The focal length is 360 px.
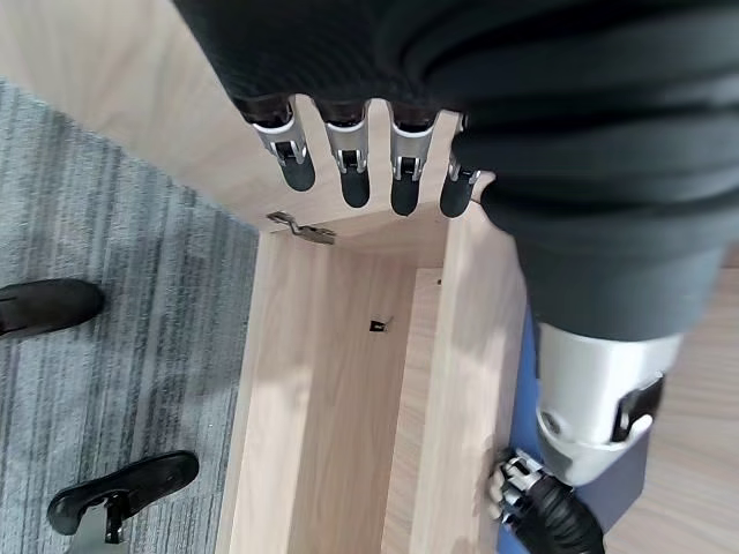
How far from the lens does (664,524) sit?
44.9 cm

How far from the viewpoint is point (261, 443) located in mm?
593

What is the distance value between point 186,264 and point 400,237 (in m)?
0.341

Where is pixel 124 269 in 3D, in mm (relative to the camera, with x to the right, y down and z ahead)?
(-366, -40, 525)

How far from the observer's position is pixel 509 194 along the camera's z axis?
0.064 meters

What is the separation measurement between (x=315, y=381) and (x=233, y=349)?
151 millimetres

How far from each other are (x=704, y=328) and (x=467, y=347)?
345 mm

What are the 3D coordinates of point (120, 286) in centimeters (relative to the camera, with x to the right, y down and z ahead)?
(-37.1, -1.5, 52.5)

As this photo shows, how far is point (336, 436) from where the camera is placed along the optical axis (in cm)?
67.0

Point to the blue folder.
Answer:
[634,468]

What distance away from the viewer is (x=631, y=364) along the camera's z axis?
0.214 ft

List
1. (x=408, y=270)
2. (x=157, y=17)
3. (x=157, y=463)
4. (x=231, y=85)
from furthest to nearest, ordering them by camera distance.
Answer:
(x=408, y=270), (x=157, y=463), (x=157, y=17), (x=231, y=85)

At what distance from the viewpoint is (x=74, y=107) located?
433 millimetres

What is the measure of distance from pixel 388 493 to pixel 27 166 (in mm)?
809

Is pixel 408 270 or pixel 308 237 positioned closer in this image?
pixel 308 237

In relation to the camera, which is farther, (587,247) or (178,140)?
(178,140)

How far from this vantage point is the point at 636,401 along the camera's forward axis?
0.070 meters

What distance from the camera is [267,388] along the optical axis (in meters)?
0.590
